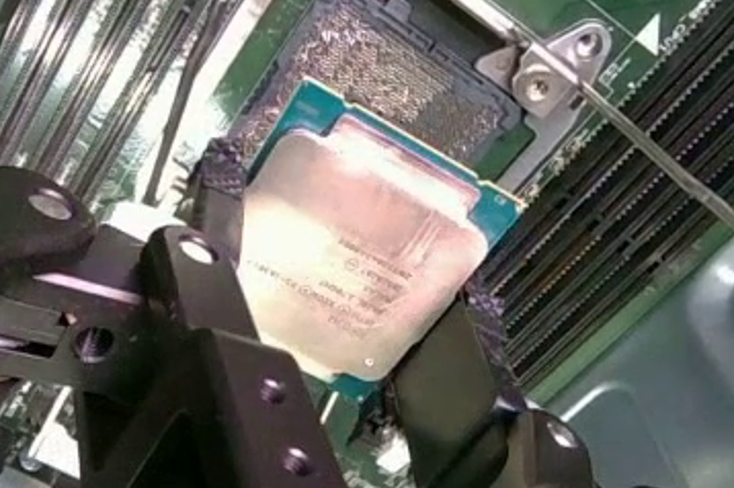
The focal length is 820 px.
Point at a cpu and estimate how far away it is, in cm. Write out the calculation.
Pixel: (370, 234)
Endpoints: (247, 182), (446, 306)
Size in pixels = √((446 - 247)² + (306 - 182)²) = 234 px
Physical size ≈ 4.3 cm
Distance from the camera = focal length · physical size / size in pixels = 820 · 4.3 / 234 = 15.1 cm
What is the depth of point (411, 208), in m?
0.138
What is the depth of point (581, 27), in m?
0.169
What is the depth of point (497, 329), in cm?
14.4
